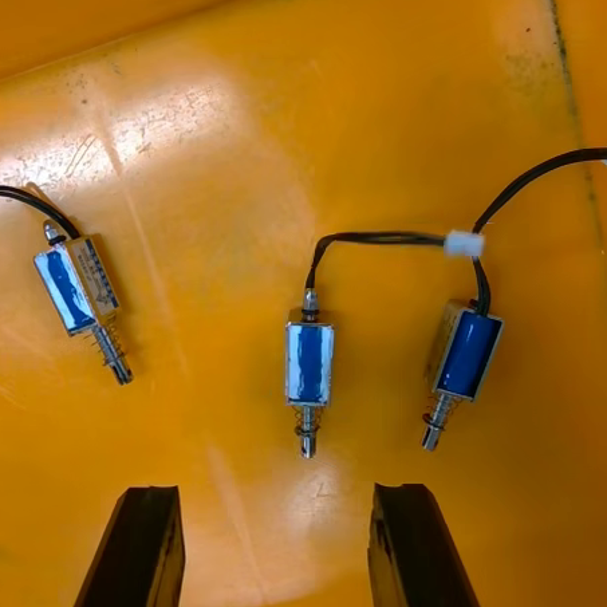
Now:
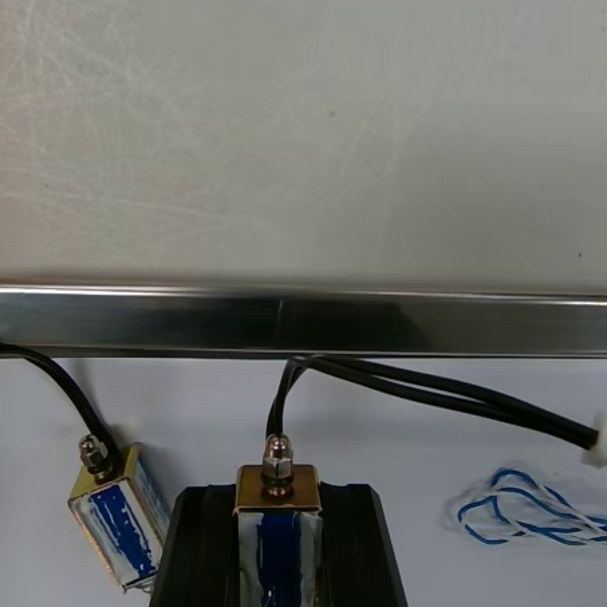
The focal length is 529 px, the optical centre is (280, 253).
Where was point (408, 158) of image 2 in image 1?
out of view
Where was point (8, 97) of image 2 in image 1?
out of view
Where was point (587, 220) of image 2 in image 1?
out of view
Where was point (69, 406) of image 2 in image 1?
out of view
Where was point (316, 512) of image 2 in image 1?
on the gripper
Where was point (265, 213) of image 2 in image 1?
out of view
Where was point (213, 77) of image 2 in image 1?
out of view
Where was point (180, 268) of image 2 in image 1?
out of view
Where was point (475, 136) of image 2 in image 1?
out of view
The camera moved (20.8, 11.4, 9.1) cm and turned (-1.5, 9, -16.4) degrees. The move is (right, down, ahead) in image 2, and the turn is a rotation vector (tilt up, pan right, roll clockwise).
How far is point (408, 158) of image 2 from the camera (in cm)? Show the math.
In image 1: out of view, so can't triangulate
Depth: about 12.8 cm
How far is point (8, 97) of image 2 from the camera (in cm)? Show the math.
In image 1: out of view, so can't triangulate
Depth: about 12.0 cm
